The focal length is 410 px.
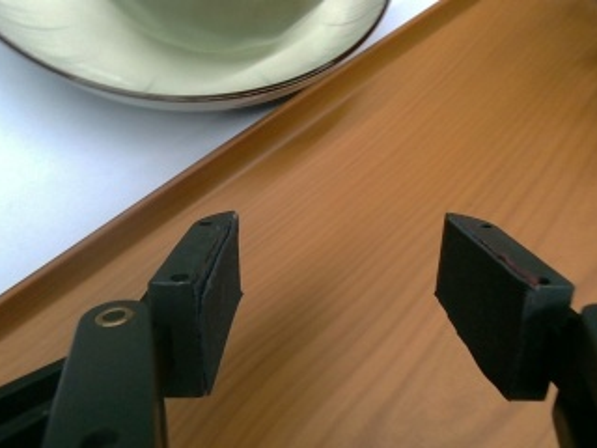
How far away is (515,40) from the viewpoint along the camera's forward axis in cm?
27.4

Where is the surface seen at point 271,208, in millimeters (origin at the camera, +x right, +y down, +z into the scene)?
(-13, -8, 201)

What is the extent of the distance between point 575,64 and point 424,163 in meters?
0.15

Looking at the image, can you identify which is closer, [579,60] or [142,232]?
[142,232]

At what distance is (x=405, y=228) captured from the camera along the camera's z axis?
210 mm

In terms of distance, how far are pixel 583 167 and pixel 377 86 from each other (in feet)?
0.43

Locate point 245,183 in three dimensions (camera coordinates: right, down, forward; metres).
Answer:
(-0.027, -0.020, 0.204)

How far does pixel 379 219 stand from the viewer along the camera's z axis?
0.21 m

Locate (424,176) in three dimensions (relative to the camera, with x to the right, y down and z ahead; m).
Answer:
(0.070, -0.026, 0.223)

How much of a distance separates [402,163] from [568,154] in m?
0.11

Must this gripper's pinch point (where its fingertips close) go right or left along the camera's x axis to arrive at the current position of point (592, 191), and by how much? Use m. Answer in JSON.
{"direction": "right", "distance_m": 0.162}

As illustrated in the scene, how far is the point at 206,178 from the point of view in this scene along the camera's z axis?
193mm

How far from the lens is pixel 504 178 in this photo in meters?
0.23

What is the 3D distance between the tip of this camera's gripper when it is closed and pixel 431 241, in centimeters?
11.3

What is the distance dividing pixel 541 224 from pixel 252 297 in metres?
0.16

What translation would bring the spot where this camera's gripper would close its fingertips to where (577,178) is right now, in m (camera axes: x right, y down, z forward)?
(0.155, -0.035, 0.124)

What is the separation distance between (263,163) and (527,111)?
6.73 inches

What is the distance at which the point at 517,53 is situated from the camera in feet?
0.89

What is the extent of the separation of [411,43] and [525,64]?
81 millimetres

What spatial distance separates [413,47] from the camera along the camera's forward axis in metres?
0.26

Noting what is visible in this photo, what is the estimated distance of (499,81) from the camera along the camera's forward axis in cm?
25.8

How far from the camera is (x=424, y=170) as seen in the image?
22.5cm

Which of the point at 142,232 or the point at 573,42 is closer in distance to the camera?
the point at 142,232
